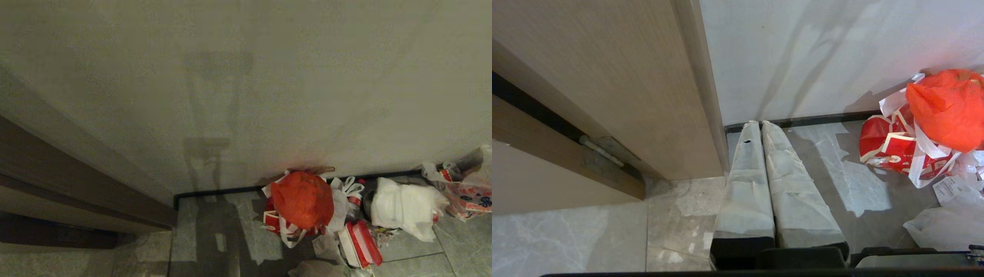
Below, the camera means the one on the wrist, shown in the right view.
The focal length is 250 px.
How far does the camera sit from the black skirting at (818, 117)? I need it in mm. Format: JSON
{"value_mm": 839}

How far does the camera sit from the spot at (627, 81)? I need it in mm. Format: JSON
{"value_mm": 314}

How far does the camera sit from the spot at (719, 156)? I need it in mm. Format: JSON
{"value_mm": 624}

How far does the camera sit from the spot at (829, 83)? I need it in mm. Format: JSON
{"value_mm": 653}

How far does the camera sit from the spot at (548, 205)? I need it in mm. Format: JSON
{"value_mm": 703}

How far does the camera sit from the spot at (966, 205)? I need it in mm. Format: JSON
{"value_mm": 749}

